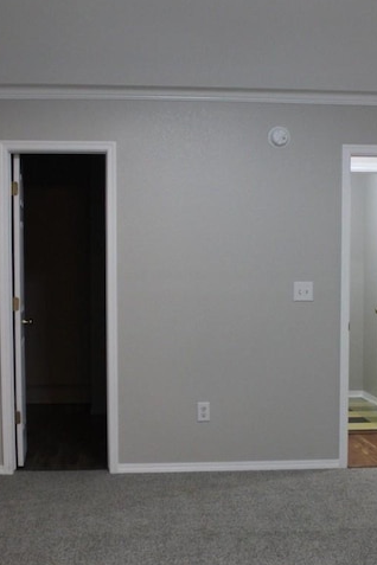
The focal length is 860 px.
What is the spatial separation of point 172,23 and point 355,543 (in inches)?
120

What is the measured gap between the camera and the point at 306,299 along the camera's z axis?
18.3 feet

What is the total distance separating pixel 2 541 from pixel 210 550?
3.37 ft

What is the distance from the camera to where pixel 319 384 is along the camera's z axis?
557 cm

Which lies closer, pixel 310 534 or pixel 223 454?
pixel 310 534

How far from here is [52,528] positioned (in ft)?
14.2

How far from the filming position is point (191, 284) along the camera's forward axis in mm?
5514

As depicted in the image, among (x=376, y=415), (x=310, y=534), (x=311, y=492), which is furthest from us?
(x=376, y=415)

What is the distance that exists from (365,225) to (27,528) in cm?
475

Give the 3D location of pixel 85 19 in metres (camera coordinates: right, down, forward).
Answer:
(-0.58, -1.48, 5.02)

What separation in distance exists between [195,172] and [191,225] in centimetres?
34

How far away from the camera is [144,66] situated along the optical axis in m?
5.27

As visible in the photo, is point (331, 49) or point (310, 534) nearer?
point (310, 534)

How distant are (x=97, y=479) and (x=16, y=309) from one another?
1206 millimetres

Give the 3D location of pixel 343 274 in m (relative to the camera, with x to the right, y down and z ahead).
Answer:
(1.01, -0.05, 5.59)

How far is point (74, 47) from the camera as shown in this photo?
5143 mm

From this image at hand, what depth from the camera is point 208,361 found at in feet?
18.1

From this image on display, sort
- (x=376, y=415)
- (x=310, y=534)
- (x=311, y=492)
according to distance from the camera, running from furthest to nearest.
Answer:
1. (x=376, y=415)
2. (x=311, y=492)
3. (x=310, y=534)

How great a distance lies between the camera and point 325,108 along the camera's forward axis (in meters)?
5.58

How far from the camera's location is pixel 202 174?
5.52m

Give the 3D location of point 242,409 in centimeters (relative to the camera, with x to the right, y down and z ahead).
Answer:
(35, 83, 553)

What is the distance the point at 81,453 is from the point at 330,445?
1776mm
